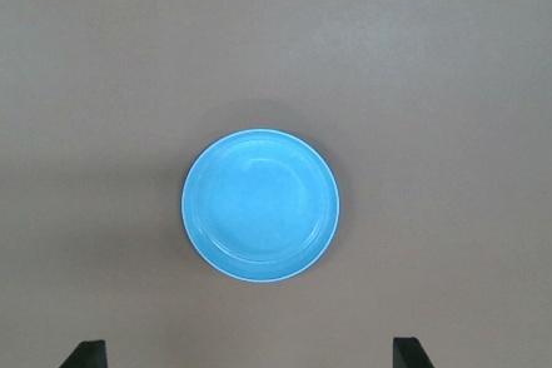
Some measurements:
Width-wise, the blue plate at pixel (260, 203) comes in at 7.7 inches.
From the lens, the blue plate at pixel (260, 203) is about 24.8 inches away.
